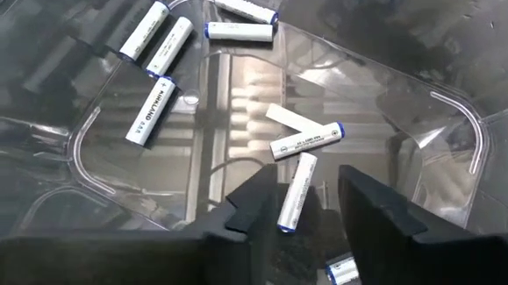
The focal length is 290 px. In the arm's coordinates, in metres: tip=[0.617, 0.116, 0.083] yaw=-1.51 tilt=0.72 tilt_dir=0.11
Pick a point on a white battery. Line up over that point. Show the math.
White battery: at (296, 192)
Going straight down, the gripper lands at: (305, 198)
Offset right in the image ≈ -0.005 m
Offset up in the image ≈ 0.003 m
Image right, in the arm's axes = (cos(yaw), sin(yaw)) = (cos(-1.51), sin(-1.51)) = (0.061, -0.998)
Image up, in the arm's axes = (-sin(yaw), cos(yaw)) = (0.998, 0.061)
Move = offset right · image right + offset up · image up = -0.005 · (0.061, -0.998) + 0.003 · (0.998, 0.061) = (0.003, 0.005) m
Target = tip + move = (0.617, 0.116) + (0.003, 0.005) = (0.620, 0.121) m
Distance to move = √(0.003² + 0.005²) = 0.006 m
Lined up before the move (within 0.02 m)? 0.006 < 0.02, so yes
